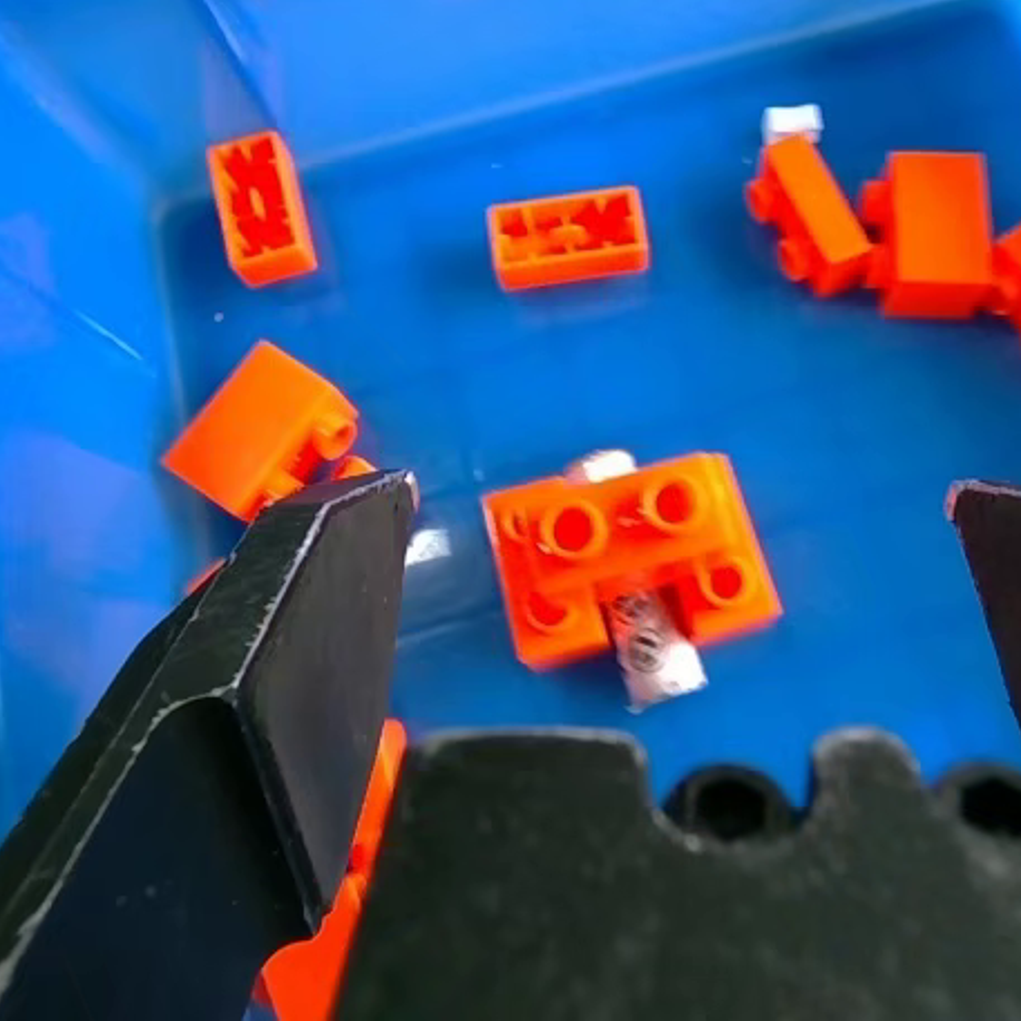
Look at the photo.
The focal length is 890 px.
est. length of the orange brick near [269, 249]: 0.033 metres
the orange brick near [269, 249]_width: 0.019 metres
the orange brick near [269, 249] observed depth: 0.196 metres
